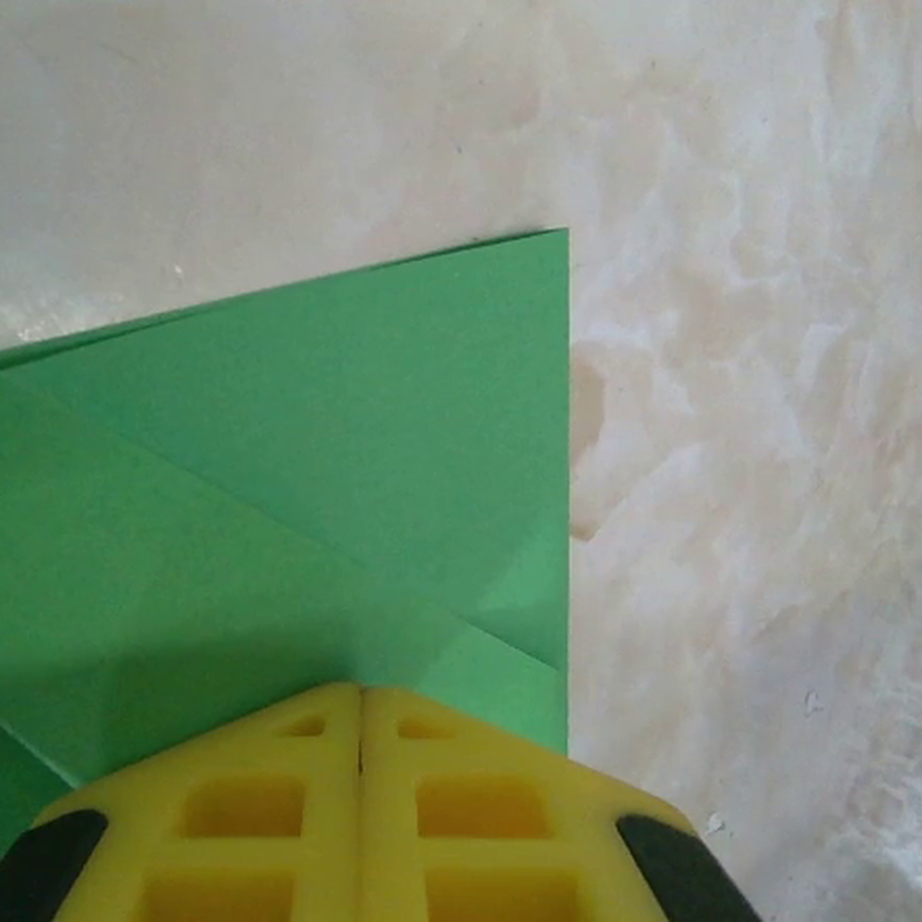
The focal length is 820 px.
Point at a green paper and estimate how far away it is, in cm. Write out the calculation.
Position in the image: (109, 603)
Endpoints: (57, 766), (205, 484)
Size in the image = sqrt((205 - 57)^2 + (766 - 484)^2) = 318 px
Actual size ≈ 2.7 cm
Depth = focal length * actual size / size in the image = 820 * 2.7 / 318 = 7.0 cm
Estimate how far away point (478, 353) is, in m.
0.095
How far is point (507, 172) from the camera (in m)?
0.094
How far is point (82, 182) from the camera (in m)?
0.063
